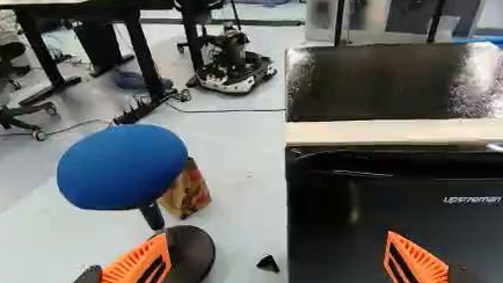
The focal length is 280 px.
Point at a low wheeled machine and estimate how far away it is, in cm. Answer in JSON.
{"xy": [233, 65], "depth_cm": 225.6}
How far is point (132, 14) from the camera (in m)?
1.595
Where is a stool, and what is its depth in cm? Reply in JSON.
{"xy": [122, 169], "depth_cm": 63.9}
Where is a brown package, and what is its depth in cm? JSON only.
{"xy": [186, 190], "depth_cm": 120.1}
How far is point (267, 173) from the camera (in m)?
1.521
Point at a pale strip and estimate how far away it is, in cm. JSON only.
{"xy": [449, 131], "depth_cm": 35.1}
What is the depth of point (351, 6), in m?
2.832
